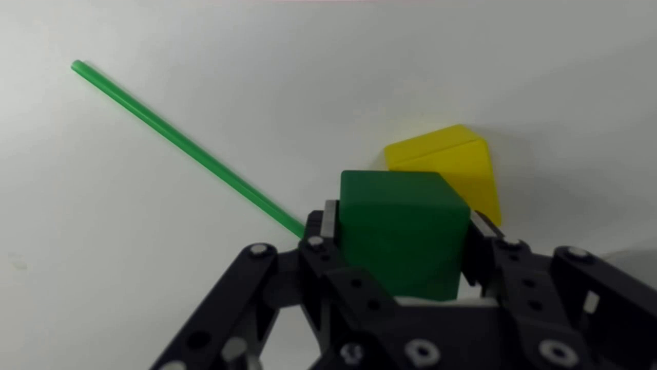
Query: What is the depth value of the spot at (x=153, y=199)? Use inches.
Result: 10.1 in
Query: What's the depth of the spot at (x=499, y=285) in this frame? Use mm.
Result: 101 mm
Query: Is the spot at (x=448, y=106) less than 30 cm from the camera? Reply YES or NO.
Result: YES
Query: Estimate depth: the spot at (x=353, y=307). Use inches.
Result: 3.4 in
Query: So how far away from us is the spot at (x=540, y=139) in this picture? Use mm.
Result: 212 mm
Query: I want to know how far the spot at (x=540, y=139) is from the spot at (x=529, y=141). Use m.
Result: 0.006 m
